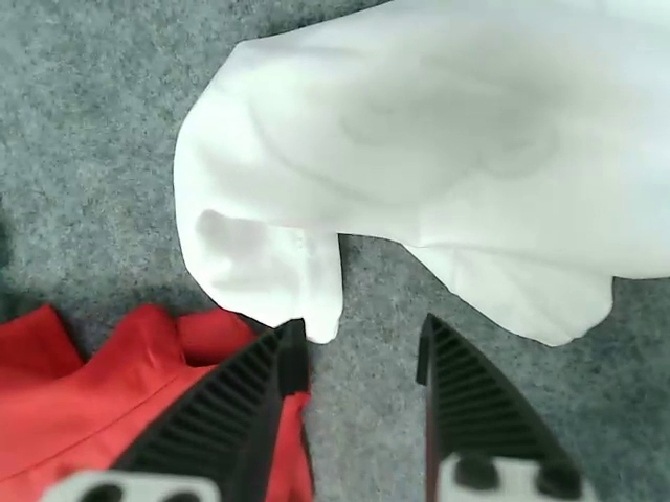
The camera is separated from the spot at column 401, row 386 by 21.1 cm.
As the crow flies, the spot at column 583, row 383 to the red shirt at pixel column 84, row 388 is 20.8 cm.
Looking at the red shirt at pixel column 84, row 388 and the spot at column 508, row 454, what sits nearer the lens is the spot at column 508, row 454.
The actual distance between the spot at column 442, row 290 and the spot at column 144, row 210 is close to 12.8 cm.
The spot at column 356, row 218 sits 18.9 cm from the camera.
